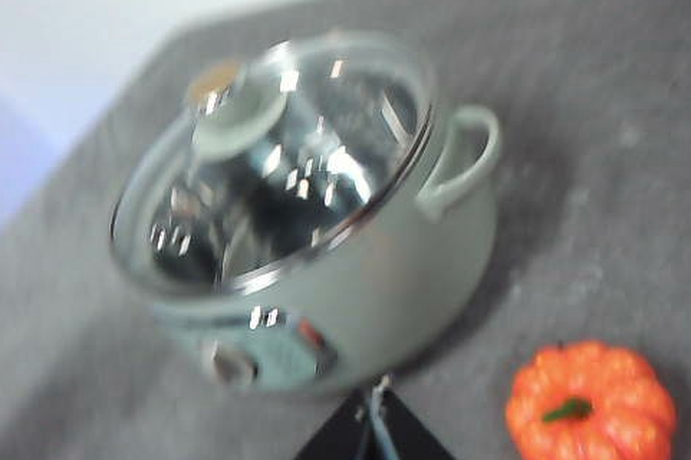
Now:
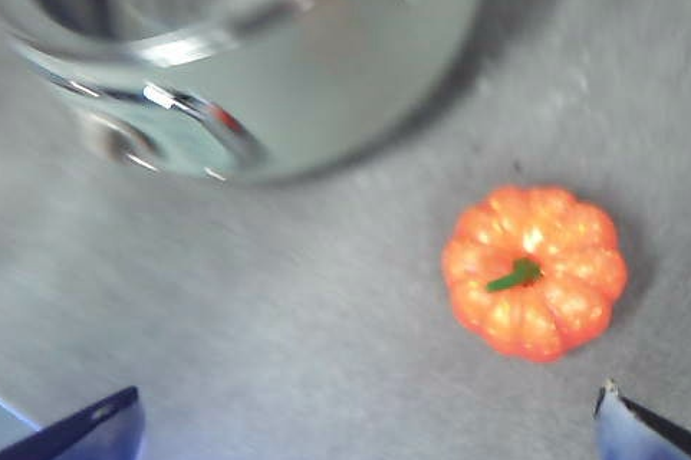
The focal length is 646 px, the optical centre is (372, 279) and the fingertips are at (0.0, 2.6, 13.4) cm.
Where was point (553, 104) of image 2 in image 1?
[578, 292]
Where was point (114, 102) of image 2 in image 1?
[227, 329]
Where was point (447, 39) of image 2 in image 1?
[478, 259]
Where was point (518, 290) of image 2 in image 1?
[575, 425]
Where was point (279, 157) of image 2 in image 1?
[350, 361]
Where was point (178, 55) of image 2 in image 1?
[271, 283]
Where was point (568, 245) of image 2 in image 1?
[609, 380]
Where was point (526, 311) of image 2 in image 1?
[587, 443]
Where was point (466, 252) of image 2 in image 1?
[523, 403]
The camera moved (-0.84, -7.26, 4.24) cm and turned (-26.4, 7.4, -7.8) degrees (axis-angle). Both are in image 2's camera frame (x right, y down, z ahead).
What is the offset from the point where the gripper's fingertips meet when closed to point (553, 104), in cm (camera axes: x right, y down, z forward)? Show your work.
Match in image 1: (578, 292)
Lens distortion: small
With the camera's turn undone = (578, 292) rotated by (26.4, -7.4, 7.8) degrees = (520, 6)
Shift in y = 6 - 104 = -98 px
Pixels from centre = 6 - 279 = -273 px
Depth = (focal length · move down - pixels from centre · move ahead) / shift = (646 · (-7.26) - (-273) · 4.24) / (-98) = (-4689.96 - (-1157.52)) / (-98) = -3532.44 / (-98) = 36.0 cm
Right of the camera = (x - centre x) · depth / focal length = (553 - 372) · 36.0 / 646 = 10.1 cm
Down from the camera = (y - centre y) · depth / focal length = (104 - 279) · 36.0 / 646 = -9.8 cm
Offset = (right, down, depth) - fingertips = (10.1, -9.8, 36.0) - (0.0, 2.6, 13.4) = (10.1, -12.4, 22.6) cm
Would the fingertips close on that exact spot? no
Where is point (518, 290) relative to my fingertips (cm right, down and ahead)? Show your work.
Match in image 1: (575, 425)
Lens distortion: small
With the camera's turn undone = (575, 425) rotated by (26.4, -7.4, 7.8) degrees = (484, 143)
Shift in y = 143 - 290 = -147 px
Pixels from centre = 143 - 279 = -136 px
Depth = (focal length · move down - pixels from centre · move ahead) / shift = (646 · (-7.26) - (-136) · 4.24) / (-147) = (-4689.96 - (-576.64)) / (-147) = -4113.32 / (-147) = 28.0 cm
Right of the camera = (x - centre x) · depth / focal length = (518 - 372) · 28.0 / 646 = 6.3 cm
Down from the camera = (y - centre y) · depth / focal length = (290 - 279) · 28.0 / 646 = 0.5 cm
Offset = (right, down, depth) - fingertips = (6.3, 0.5, 28.0) - (0.0, 2.6, 13.4) = (6.3, -2.1, 14.6) cm
Would the fingertips close on that exact spot? no
